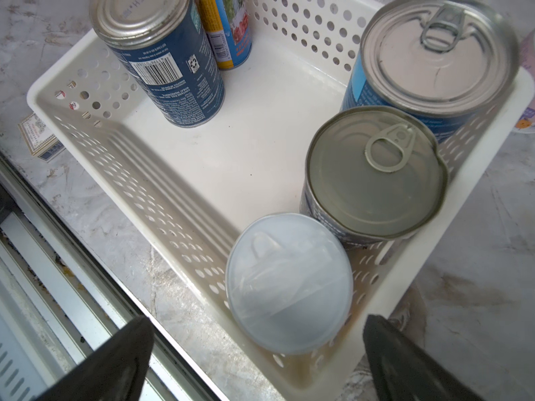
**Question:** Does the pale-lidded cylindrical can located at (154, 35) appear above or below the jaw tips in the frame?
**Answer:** In the frame, the pale-lidded cylindrical can located at (154, 35) is above the jaw tips.

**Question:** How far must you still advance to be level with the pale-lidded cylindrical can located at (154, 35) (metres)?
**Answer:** 0.145 metres.

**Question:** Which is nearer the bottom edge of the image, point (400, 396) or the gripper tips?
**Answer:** Point (400, 396) is nearer the bottom of the image than the gripper tips.

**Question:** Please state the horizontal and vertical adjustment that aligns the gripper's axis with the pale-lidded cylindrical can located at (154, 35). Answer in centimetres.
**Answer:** The gripper should go 8.3 centimetres to the left and 11.6 centimetres up.

